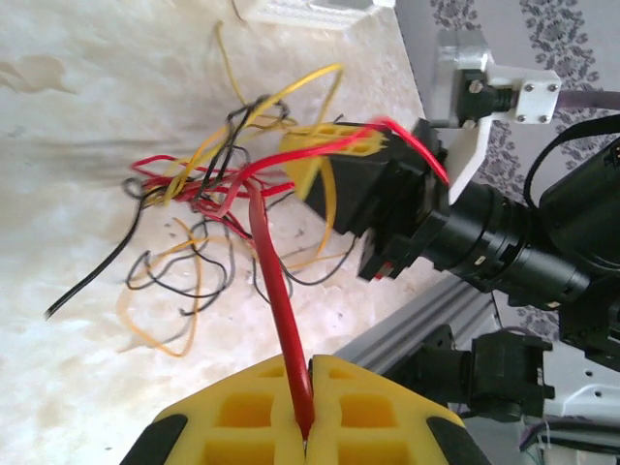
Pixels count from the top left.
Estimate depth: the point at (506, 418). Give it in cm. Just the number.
38.7
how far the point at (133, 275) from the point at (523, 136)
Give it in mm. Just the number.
651
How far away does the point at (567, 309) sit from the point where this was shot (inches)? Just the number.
9.5
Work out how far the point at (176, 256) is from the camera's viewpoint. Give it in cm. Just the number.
29.4
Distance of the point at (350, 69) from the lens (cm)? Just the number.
52.8
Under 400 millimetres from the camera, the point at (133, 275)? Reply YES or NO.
YES.
